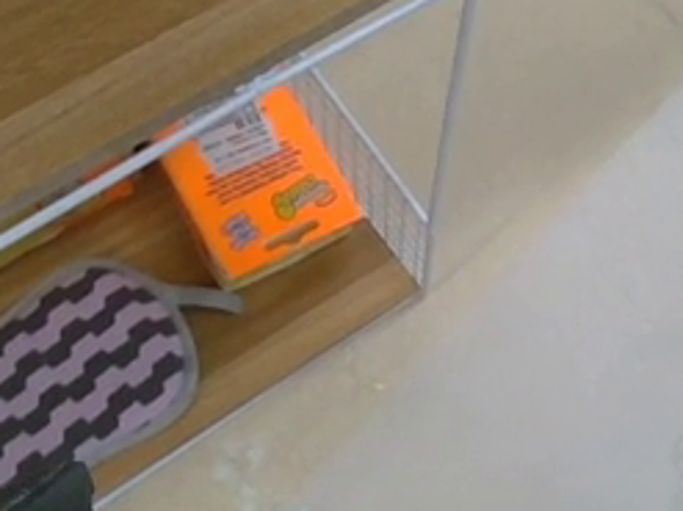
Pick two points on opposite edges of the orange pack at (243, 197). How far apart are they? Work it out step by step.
Real span ≈ 7.0 cm
Edge pixels: (194, 225), (324, 153)
Apparent span = √((324 - 194)² + (225 - 153)²) = 149 px
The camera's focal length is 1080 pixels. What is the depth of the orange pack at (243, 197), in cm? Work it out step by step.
Depth = focal length × real span / apparent span = 1080 × 7.0 / 149 = 50.7 cm
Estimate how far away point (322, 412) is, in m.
0.53
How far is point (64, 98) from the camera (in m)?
0.30
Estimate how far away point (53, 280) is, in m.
0.51
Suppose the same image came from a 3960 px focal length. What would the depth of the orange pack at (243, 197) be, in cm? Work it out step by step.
Depth = focal length × real span / apparent span = 3960 × 7.0 / 149 = 186.0 cm
